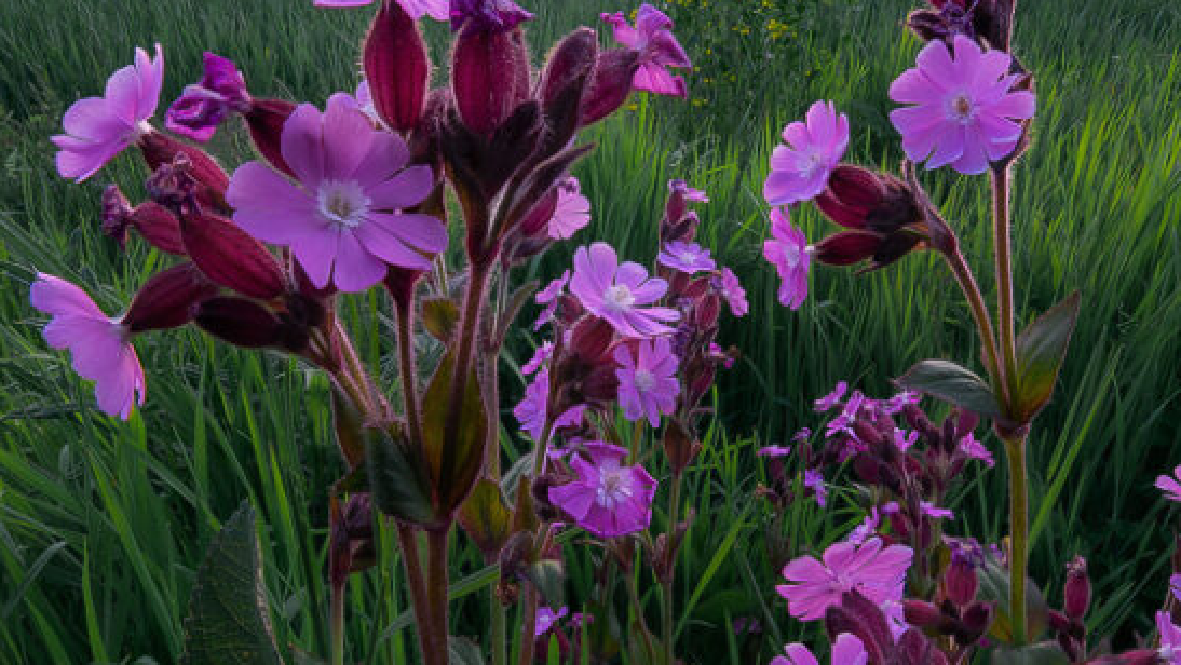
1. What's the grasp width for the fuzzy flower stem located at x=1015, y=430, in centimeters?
0.3
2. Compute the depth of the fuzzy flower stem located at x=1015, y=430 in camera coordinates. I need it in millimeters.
219
